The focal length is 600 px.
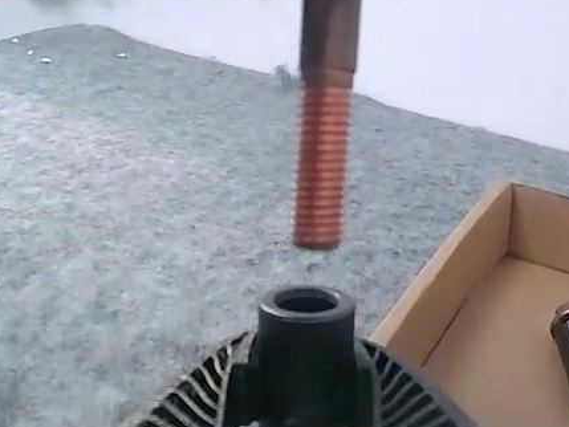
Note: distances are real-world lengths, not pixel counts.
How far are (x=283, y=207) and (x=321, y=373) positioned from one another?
0.760ft

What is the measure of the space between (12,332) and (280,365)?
0.173m

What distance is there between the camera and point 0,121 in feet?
1.503

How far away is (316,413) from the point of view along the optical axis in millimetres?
116

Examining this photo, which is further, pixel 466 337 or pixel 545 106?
pixel 545 106

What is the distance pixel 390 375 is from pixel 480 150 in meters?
0.334

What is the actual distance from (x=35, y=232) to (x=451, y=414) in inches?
10.64

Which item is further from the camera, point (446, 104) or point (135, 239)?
point (446, 104)

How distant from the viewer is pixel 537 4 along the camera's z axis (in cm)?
39.3

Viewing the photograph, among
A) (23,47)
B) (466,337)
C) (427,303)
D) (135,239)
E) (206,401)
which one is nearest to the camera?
(206,401)

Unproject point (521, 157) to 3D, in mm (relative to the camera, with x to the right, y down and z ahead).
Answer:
(166, -40, 406)

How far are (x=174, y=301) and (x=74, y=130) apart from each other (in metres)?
0.226

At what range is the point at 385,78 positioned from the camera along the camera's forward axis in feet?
1.617

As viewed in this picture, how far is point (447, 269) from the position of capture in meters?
0.227

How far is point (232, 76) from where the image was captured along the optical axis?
1.849 ft

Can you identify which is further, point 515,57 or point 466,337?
point 515,57

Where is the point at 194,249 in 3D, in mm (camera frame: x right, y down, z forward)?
(-45, 18, 304)

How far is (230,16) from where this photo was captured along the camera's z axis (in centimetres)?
57.3

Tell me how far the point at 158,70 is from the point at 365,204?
30.8 cm

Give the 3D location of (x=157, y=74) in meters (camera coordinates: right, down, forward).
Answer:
(-0.114, -0.125, 0.561)

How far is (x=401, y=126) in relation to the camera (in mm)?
457

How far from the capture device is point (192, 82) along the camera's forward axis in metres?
0.543

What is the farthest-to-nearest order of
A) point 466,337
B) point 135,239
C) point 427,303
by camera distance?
point 135,239 → point 466,337 → point 427,303
